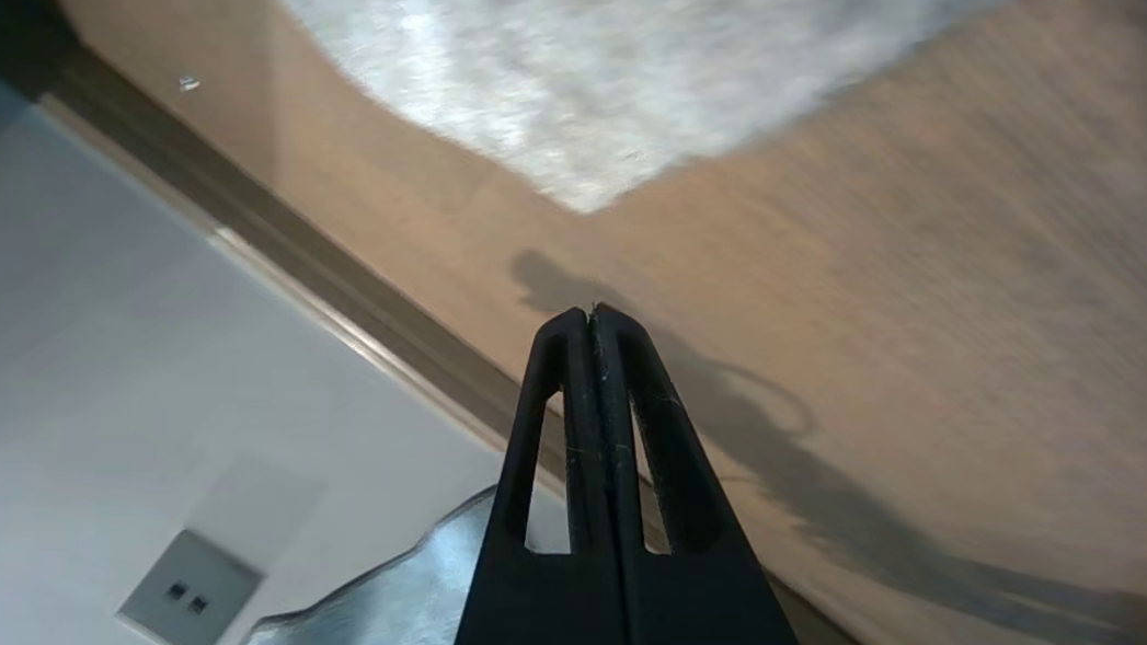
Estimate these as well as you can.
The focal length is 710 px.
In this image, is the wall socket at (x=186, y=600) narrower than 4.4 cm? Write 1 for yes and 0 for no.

0

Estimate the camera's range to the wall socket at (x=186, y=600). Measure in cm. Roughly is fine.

64 cm

